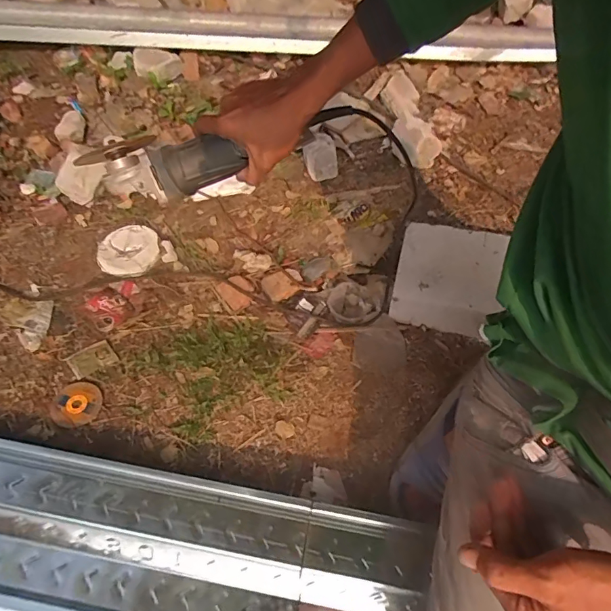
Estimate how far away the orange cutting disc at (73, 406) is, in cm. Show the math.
Opposite edges: (50, 406), (102, 406)
Real size ≈ 8.7 cm
Size in the image = 102 − 50 = 52 px
Focal length ≈ 430 px
Depth = focal length × real size ÷ size in the image = 430 × 8.7 ÷ 52 = 71.9 cm
